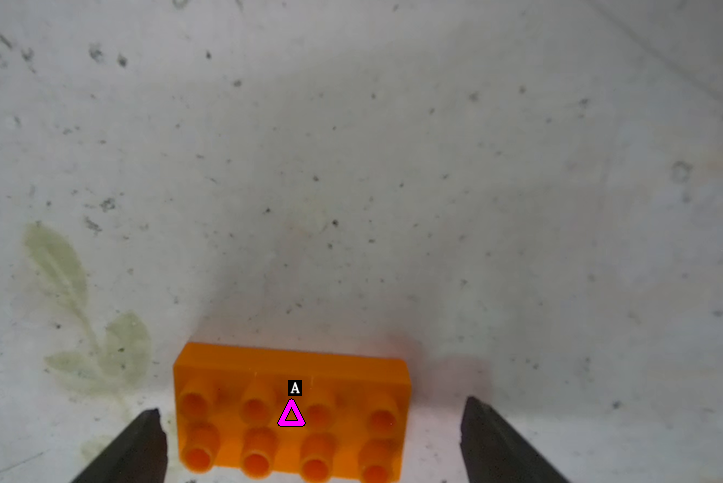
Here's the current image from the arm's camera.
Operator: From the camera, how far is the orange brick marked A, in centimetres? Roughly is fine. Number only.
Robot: 10
